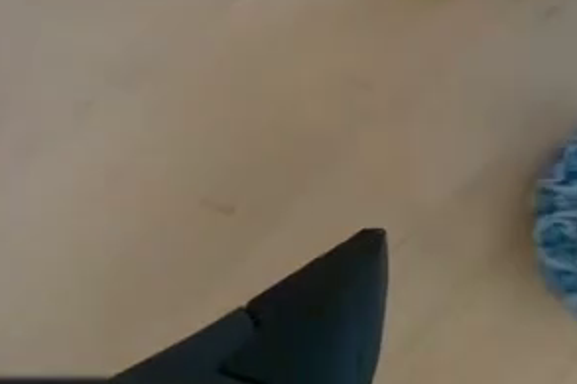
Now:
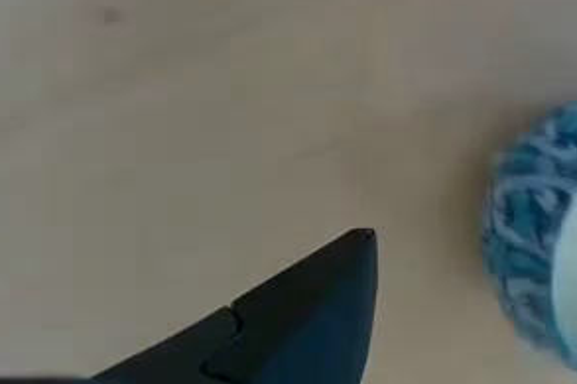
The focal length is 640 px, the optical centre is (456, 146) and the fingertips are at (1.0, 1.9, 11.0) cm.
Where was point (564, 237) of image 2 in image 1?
out of view
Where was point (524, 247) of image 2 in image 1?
[566, 269]
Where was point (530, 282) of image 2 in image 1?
out of view
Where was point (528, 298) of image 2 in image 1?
out of view
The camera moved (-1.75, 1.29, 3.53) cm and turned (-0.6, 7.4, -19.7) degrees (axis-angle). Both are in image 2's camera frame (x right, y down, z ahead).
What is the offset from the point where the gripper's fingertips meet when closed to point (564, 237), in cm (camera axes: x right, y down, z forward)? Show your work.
Match in image 1: out of view, so can't triangulate
Depth: about 12.2 cm
Right of the camera = (x - centre x) * depth / focal length = (564 - 456) * 12.2 / 640 = 2.1 cm
Down from the camera = (y - centre y) * depth / focal length = (237 - 146) * 12.2 / 640 = 1.7 cm
Offset = (right, down, depth) - fingertips = (2.1, 1.7, 12.2) - (1.0, 1.9, 11.0) = (1.1, -0.2, 1.2) cm
Would closing now pinch that exact spot? maybe
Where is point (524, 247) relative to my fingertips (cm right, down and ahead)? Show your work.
Match in image 1: (566, 269)
Lens distortion: small
With the camera's turn undone = (566, 269) rotated by (0.6, -7.4, 19.7) degrees = (438, 277)
Shift in x = 438 - 524 = -86 px
Pixels from centre = 438 - 456 = -18 px
Depth = (focal length * move right - pixels from centre * move ahead) / shift = (640 * (-1.75) - (-18) * 3.53) / (-86) = (-1120 - (-63.54)) / (-86) = -1056.46 / (-86) = 12.3 cm
Right of the camera = (x - centre x) * depth / focal length = (524 - 456) * 12.3 / 640 = 1.3 cm
Down from the camera = (y - centre y) * depth / focal length = (247 - 146) * 12.3 / 640 = 1.9 cm
Offset = (right, down, depth) - fingertips = (1.3, 1.9, 12.3) - (1.0, 1.9, 11.0) = (0.3, 0.0, 1.3) cm
Would closing now pinch that exact spot? maybe
